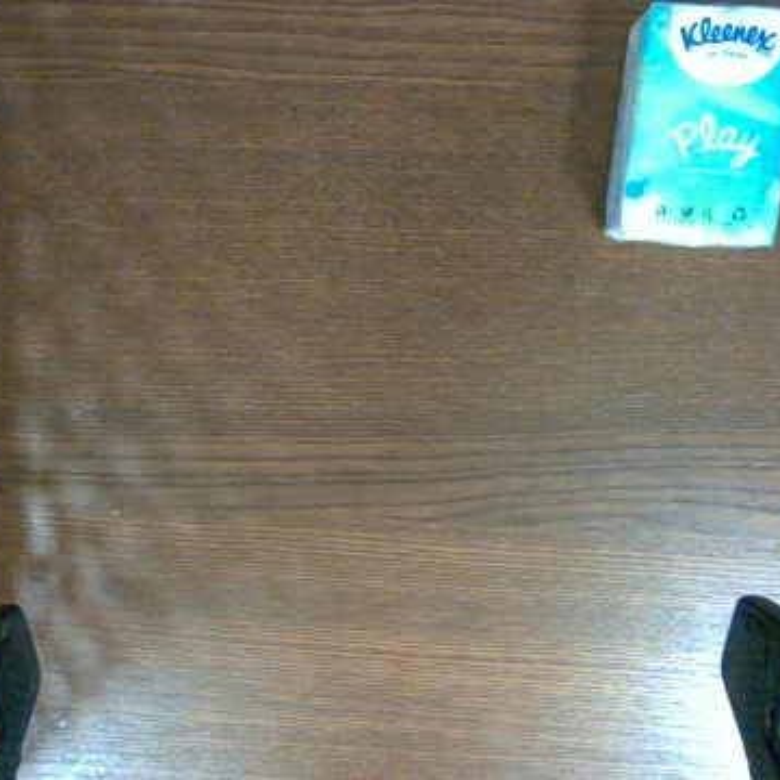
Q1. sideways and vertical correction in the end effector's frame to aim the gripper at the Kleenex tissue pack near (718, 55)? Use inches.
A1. 4.3 inches to the right, 2.8 inches up

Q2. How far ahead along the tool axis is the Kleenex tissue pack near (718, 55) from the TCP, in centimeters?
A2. approximately 18.0 centimeters

